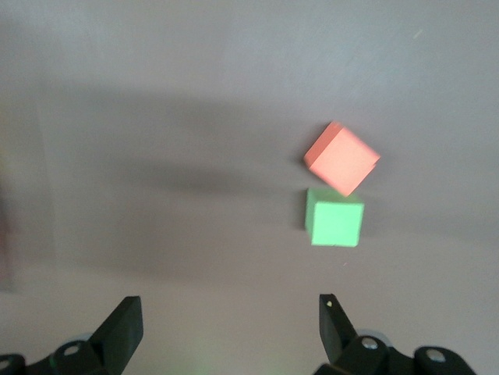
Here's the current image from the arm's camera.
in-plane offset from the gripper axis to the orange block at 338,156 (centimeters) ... 11.3 to the right, 7.5 up
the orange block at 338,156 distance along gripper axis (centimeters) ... 19.3
